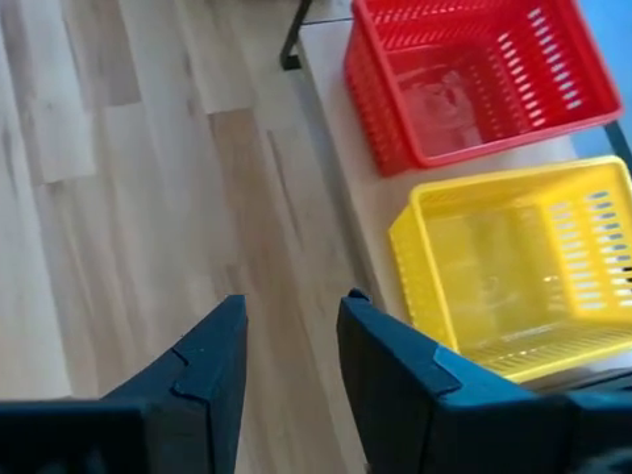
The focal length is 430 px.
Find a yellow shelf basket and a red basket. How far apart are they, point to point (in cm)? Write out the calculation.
Yellow shelf basket: at (531, 263), depth ~ 32.4 cm
Red basket: at (470, 79), depth ~ 35.1 cm
Gap across the image ~ 15.4 cm
Depth gap = 35.1 - 32.4 = 2.7 cm
Distance = sqrt(gap across the image**2 + depth gap**2) = sqrt(15.4**2 + 2.7**2) = 15.6 cm
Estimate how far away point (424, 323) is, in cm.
25.9
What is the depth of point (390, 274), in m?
0.287
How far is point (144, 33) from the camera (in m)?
0.338
